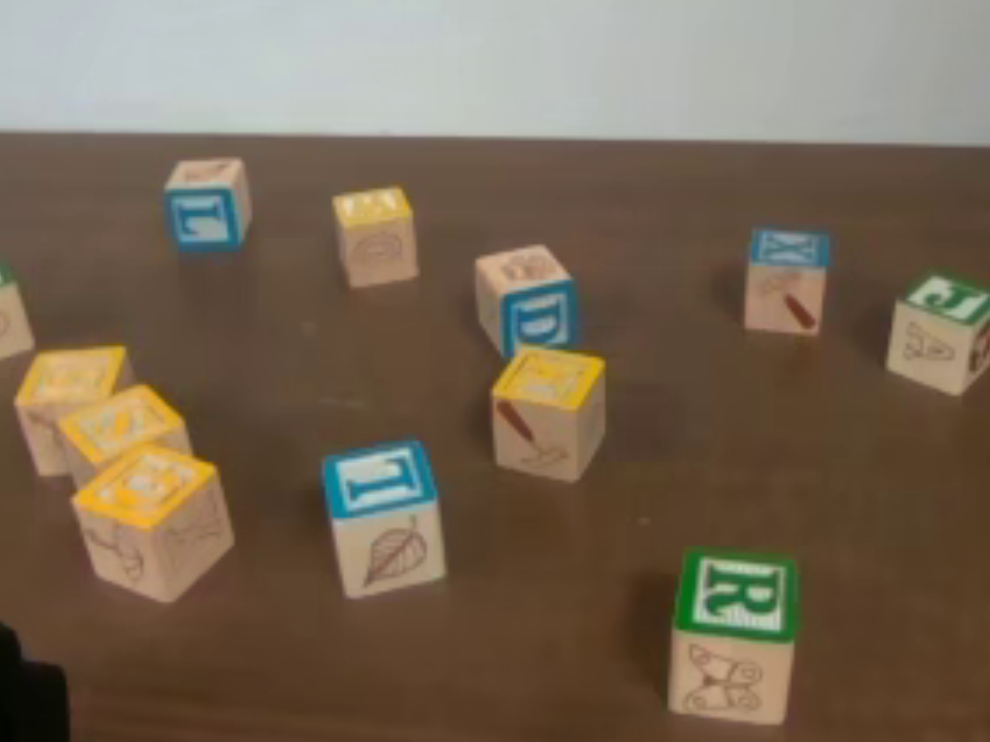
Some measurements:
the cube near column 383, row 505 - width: 0.030 m
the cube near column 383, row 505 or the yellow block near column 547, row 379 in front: The cube
